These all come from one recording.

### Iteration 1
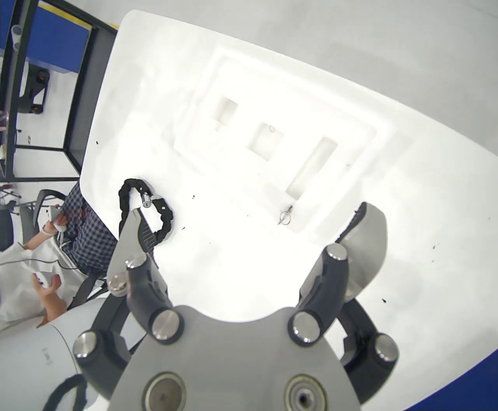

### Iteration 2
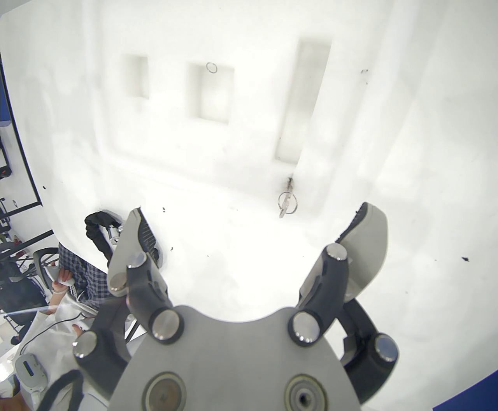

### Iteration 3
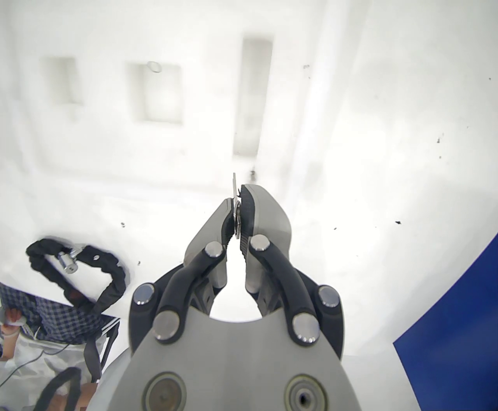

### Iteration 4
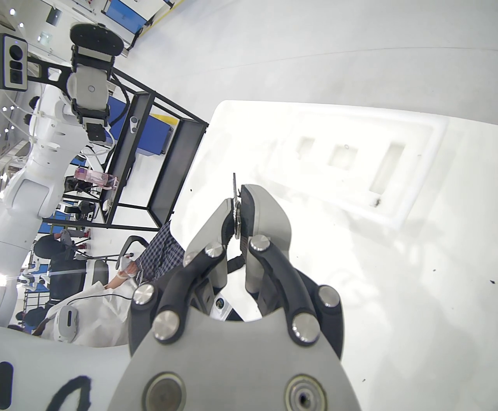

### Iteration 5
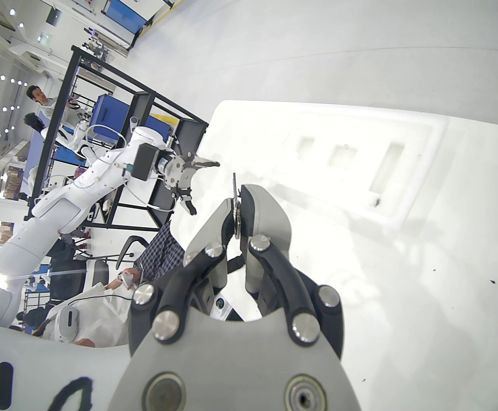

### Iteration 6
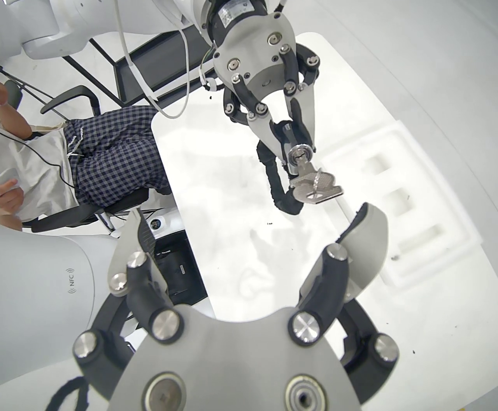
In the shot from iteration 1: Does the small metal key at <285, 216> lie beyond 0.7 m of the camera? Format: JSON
{"value": false}
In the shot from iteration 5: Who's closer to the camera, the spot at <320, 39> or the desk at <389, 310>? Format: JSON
{"value": "desk at <389, 310>"}
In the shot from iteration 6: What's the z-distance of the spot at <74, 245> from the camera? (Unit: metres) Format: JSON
{"value_m": 0.316}
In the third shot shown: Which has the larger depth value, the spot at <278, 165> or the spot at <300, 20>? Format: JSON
{"value": "spot at <278, 165>"}
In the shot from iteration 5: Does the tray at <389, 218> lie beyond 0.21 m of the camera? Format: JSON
{"value": true}
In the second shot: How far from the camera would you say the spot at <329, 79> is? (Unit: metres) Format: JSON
{"value_m": 0.137}
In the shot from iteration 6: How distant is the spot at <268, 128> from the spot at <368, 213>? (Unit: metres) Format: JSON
{"value_m": 0.107}
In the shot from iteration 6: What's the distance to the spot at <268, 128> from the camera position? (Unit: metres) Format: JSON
{"value_m": 0.160}
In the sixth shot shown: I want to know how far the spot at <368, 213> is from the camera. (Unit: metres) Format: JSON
{"value_m": 0.086}
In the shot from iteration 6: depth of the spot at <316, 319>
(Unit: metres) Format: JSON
{"value_m": 0.061}
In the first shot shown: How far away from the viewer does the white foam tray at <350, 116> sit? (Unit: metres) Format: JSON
{"value_m": 0.239}
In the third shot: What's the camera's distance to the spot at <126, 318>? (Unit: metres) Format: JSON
{"value_m": 0.413}
